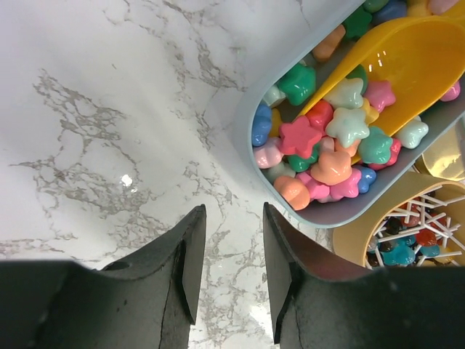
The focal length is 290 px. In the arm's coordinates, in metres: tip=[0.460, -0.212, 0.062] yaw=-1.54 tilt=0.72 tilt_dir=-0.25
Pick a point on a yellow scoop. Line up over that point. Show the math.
Yellow scoop: pixel (415, 52)
Where the gripper would land: (217, 189)
Error right in the image ≈ 0.119 m
Error up in the image ≈ 0.087 m
Image right, in the arm's axes = (cos(yaw), sin(yaw)) = (cos(-1.54), sin(-1.54)) = (0.031, -1.000)
Image up, in the arm's axes = (-sin(yaw), cos(yaw)) = (1.000, 0.031)
Move = error right · image right + error up · image up = 0.119 · (0.031, -1.000) + 0.087 · (1.000, 0.031) = (0.091, -0.116) m
New position = tip + move = (0.460, -0.212) + (0.091, -0.116) = (0.551, -0.328) m
Length of the move = √(0.091² + (-0.116)²) = 0.147 m
Lined up already (within 0.02 m)? 0.147 ≥ 0.02, so no
